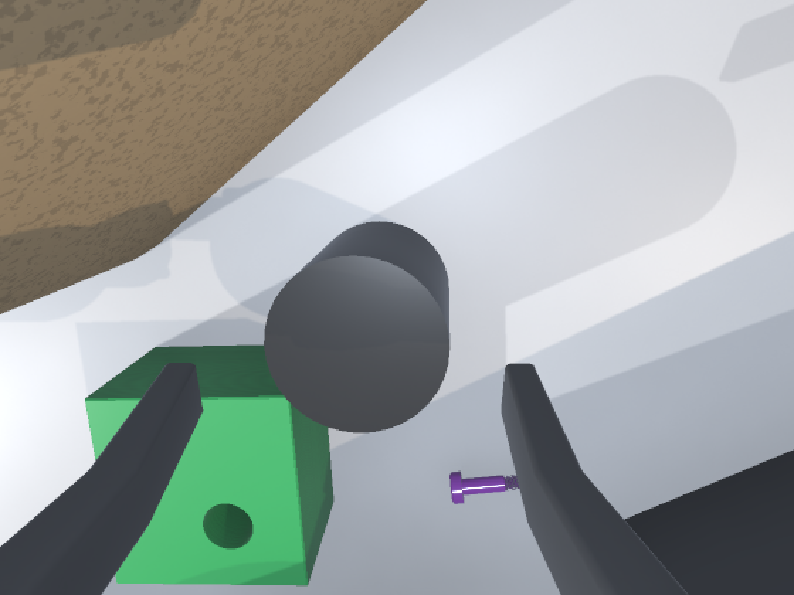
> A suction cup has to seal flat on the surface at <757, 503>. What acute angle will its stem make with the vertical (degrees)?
90
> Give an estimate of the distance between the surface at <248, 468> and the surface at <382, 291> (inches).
3
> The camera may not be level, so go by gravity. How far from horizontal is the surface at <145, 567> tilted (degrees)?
0
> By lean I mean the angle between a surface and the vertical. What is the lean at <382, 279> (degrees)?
90
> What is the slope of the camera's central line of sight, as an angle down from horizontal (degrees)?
73
